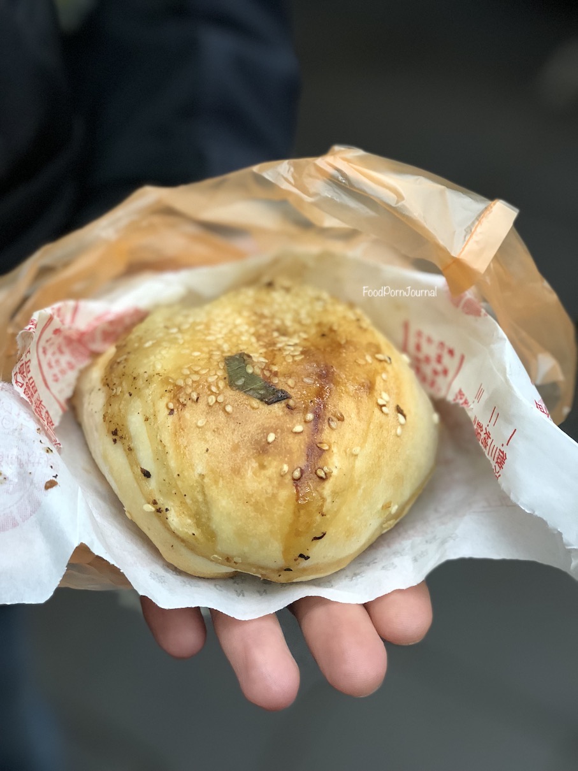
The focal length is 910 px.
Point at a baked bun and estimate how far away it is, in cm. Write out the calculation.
Location: (260, 433)
Edges: (78, 411), (433, 452)
Apparent size = sqrt((433 - 78)^2 + (452 - 411)^2) = 357 px
Real size: about 9.5 cm
Distance from the camera = focal length * real size / apparent size = 910 * 9.5 / 357 = 24.2 cm
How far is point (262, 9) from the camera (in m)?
0.330
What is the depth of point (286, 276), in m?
0.294
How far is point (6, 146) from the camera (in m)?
0.278
